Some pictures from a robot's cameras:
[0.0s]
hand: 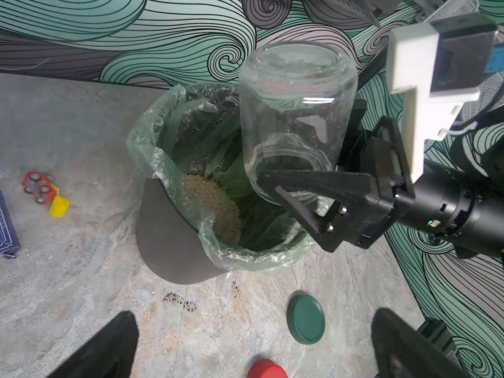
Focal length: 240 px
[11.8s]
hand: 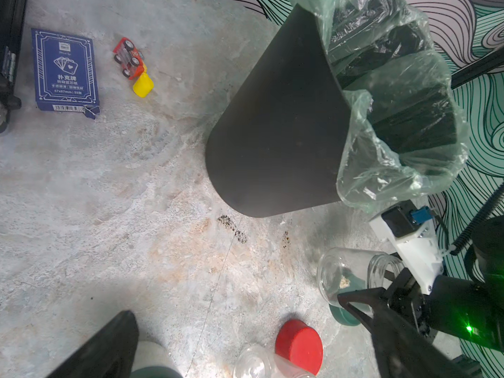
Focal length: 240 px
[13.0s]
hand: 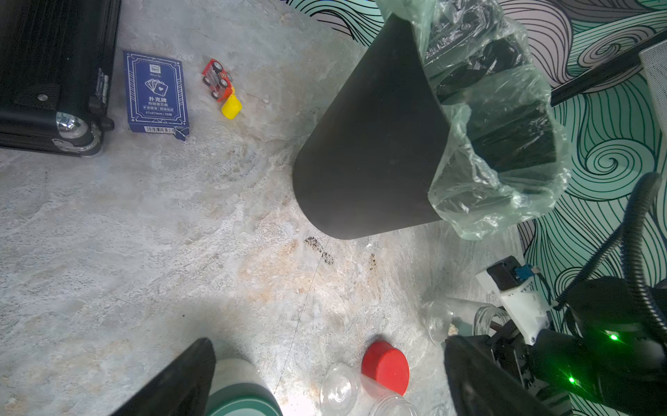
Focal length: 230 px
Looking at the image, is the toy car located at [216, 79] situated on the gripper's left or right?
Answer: left
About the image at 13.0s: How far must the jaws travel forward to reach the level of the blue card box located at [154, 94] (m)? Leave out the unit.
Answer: 0.247
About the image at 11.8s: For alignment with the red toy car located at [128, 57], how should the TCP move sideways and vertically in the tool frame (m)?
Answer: 0.170 left and 0.084 up
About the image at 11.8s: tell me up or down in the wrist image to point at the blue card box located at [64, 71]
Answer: up
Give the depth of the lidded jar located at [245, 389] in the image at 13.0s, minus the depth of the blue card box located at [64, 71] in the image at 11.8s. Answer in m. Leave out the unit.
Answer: -0.093
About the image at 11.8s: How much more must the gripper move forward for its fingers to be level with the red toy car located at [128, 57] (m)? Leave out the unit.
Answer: 0.297
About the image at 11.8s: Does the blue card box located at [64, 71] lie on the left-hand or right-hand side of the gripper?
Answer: left
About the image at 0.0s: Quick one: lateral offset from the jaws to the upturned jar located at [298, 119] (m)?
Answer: 0.030 right
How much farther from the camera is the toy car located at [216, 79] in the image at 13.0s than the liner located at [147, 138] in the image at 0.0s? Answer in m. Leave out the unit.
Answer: 0.119
